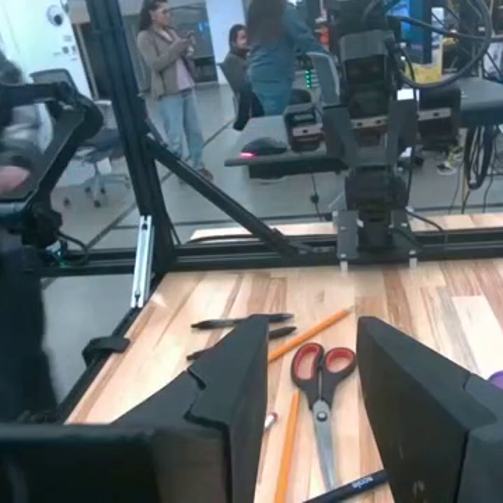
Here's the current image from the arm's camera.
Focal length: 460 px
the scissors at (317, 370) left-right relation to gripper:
right
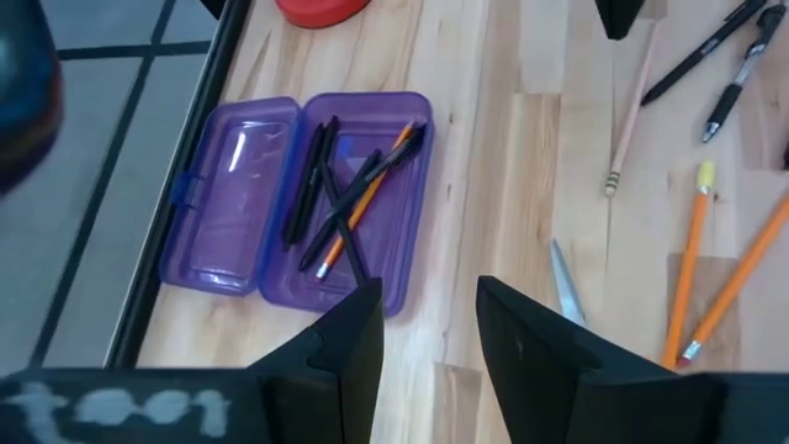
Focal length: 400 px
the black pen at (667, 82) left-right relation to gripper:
right
